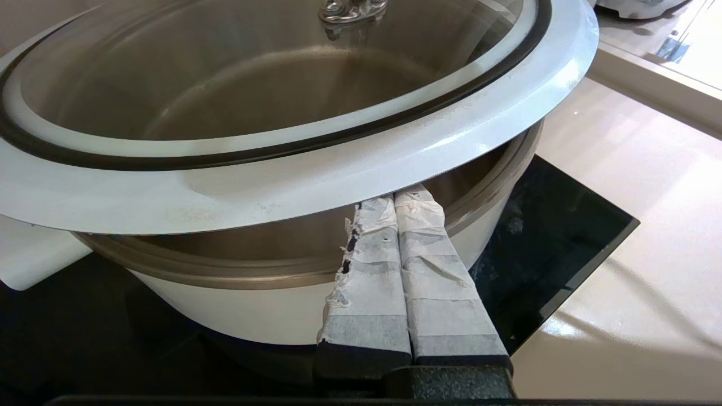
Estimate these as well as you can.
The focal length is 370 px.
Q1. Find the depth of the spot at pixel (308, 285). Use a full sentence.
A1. In camera coordinates, the spot at pixel (308, 285) has a depth of 0.163 m.

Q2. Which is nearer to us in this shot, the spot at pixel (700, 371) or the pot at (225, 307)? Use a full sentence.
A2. Comparing how far the spot at pixel (700, 371) and the pot at (225, 307) are from the camera, the nearer is the pot at (225, 307).

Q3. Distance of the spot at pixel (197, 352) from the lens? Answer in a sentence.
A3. The distance from the camera to the spot at pixel (197, 352) comes out to 0.250 m.

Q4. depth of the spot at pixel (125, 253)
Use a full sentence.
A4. Measured from the camera, the spot at pixel (125, 253) is 0.172 m away.

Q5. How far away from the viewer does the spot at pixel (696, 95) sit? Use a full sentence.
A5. The spot at pixel (696, 95) lies at roughly 0.361 m from the camera.

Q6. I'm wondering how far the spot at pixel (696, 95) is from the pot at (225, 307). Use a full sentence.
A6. In the real scene, the pot at (225, 307) and the spot at pixel (696, 95) are separated by 0.467 m, point to point.

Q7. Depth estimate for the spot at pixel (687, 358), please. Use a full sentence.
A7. As far as I can tell, the spot at pixel (687, 358) is 0.238 m from the camera.

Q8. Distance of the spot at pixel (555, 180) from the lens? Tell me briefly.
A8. The spot at pixel (555, 180) sits 0.336 m from the camera.

